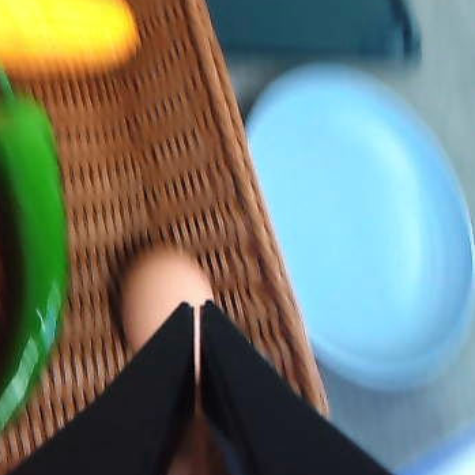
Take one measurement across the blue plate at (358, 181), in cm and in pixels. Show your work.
Real size: about 22.7 cm
Edge pixels: (321, 65), (423, 381)
Apparent size = sqrt((423 - 321)^2 + (381 - 65)^2) = 332 px
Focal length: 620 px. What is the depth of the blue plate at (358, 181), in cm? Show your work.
Depth = focal length * real size / apparent size = 620 * 22.7 / 332 = 42.4 cm
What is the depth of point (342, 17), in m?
0.48
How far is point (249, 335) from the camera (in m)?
0.30
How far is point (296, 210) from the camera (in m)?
0.40
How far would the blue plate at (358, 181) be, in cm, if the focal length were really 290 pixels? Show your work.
Depth = focal length * real size / apparent size = 290 * 22.7 / 332 = 19.8 cm
